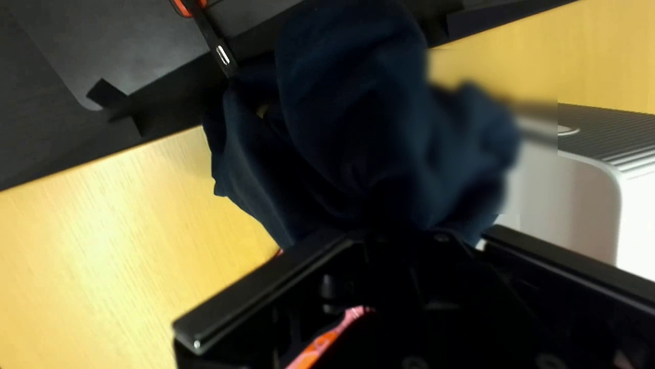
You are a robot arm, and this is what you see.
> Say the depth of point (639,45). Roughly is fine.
57 cm
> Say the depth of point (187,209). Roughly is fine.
49 cm
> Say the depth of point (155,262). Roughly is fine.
51 cm
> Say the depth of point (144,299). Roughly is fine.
52 cm
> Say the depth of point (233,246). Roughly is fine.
52 cm
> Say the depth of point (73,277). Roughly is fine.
49 cm
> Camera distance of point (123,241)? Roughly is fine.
49 cm
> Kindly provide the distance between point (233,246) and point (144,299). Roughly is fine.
14 cm
